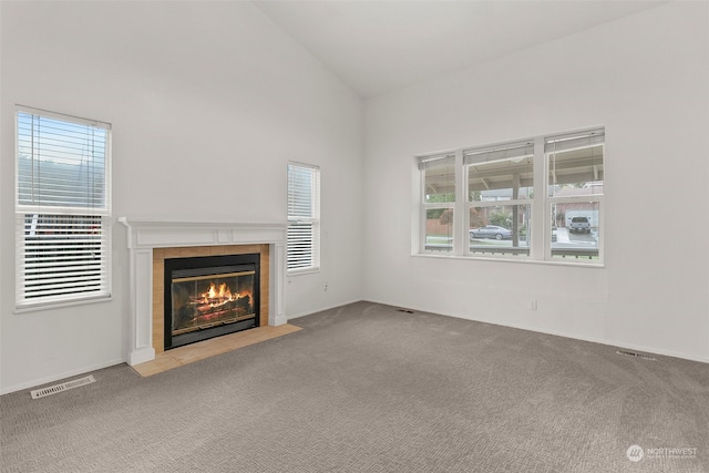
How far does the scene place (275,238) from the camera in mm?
4578

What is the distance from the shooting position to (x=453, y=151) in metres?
5.16

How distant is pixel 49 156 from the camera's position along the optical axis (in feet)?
9.69

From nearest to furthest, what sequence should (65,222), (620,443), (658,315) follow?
(620,443) → (65,222) → (658,315)

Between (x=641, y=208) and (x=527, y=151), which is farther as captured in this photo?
(x=527, y=151)

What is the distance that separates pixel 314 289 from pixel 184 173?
7.97 feet

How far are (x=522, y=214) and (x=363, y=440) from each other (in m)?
3.62

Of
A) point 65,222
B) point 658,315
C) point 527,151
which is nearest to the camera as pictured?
point 65,222

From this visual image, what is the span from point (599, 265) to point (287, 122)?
13.8 ft

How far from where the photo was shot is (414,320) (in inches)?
192

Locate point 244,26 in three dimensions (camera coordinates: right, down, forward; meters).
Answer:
(-1.33, -2.54, 4.29)

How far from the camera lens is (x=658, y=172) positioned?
358 cm

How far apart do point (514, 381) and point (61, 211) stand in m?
4.06

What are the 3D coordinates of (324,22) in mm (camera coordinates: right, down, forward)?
(-381, -2673, 4438)

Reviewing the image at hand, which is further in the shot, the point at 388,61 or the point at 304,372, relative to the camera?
the point at 388,61

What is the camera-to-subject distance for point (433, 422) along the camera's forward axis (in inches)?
91.8

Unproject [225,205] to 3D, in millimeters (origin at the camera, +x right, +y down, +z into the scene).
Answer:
(-1509, -363, 4148)

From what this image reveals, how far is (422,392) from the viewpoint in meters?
2.76

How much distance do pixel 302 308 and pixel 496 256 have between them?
2.80 metres

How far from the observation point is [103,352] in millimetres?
3242

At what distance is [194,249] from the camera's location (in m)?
3.89

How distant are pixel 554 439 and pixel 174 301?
140 inches
